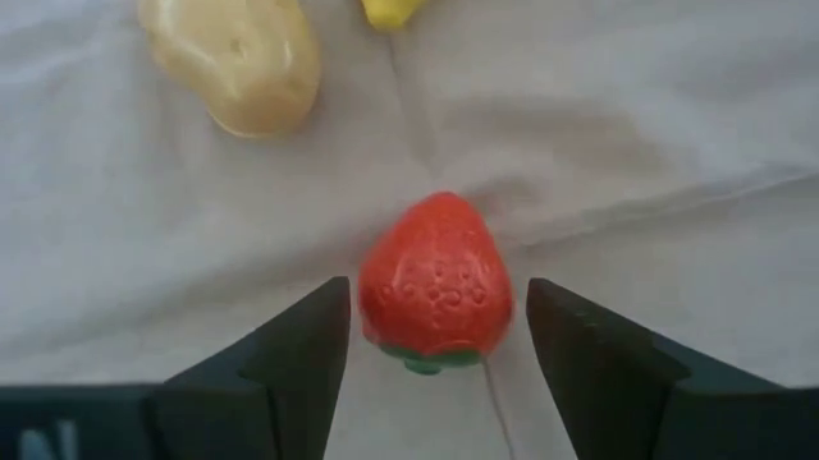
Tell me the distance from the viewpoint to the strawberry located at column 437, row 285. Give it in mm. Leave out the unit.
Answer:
106
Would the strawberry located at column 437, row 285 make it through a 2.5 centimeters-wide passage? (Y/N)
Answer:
N
